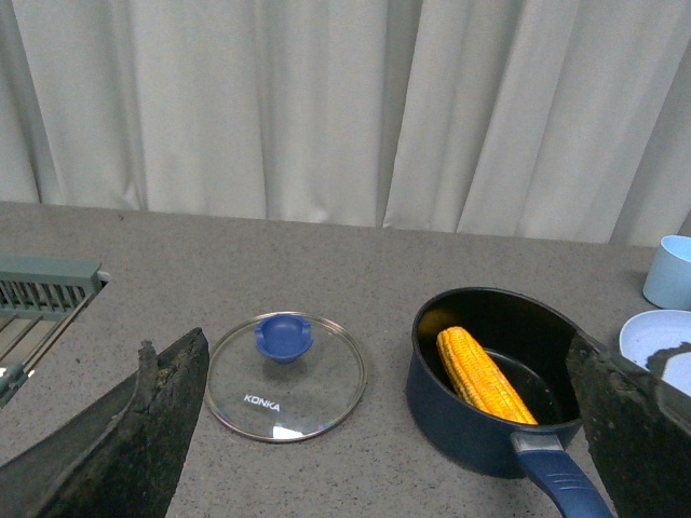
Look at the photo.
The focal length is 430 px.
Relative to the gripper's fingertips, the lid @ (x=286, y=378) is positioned 7.0 centimeters left, 25.4 centimeters down and 24.6 centimeters forward.
